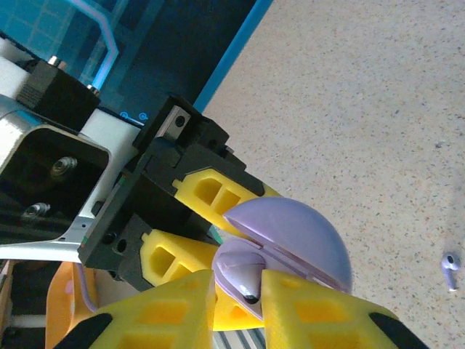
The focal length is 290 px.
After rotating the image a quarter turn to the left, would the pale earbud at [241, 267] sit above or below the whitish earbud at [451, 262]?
Below.
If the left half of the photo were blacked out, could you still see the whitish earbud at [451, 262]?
Yes.
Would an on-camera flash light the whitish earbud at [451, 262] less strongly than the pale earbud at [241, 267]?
Yes.
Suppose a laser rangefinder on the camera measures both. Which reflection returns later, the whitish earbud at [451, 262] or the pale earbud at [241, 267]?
The whitish earbud.
